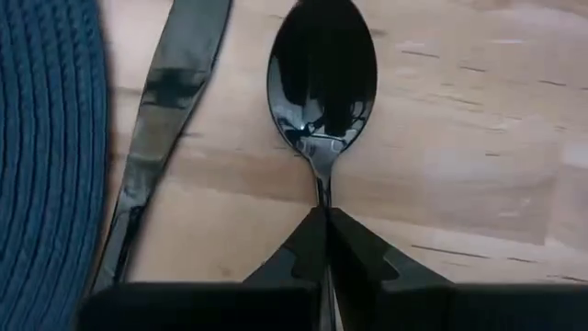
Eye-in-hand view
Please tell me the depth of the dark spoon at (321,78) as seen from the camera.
0.106 metres.

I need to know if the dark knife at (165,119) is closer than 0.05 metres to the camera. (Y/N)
N.

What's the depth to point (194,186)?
0.114 metres.

